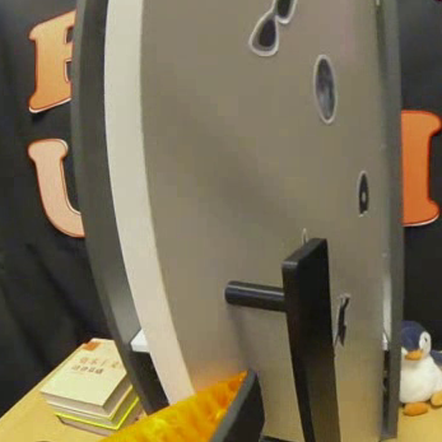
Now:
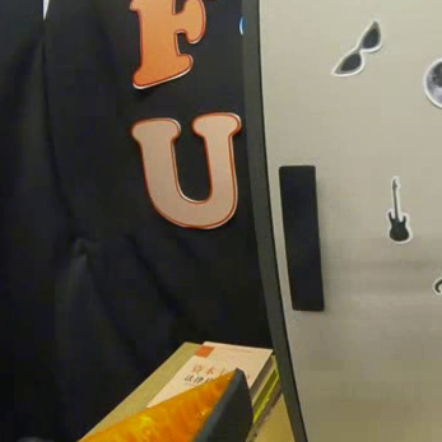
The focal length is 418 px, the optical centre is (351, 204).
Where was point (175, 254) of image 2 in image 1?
[68, 261]
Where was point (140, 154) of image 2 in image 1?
[36, 171]
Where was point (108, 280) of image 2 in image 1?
[12, 287]
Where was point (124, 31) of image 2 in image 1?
[23, 57]
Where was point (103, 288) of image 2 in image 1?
[9, 294]
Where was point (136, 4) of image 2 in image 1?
[35, 33]
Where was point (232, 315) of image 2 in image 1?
hidden
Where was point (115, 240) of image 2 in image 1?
[16, 249]
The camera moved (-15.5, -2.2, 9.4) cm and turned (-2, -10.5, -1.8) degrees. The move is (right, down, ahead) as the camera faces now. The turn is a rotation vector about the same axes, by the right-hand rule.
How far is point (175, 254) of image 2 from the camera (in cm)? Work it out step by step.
Match in image 1: (68, 261)
Lens distortion: too large to triangulate
Depth: about 101.3 cm
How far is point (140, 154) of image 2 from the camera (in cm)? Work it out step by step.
Match in image 1: (36, 171)
Lens distortion: too large to triangulate
Depth: about 97.0 cm
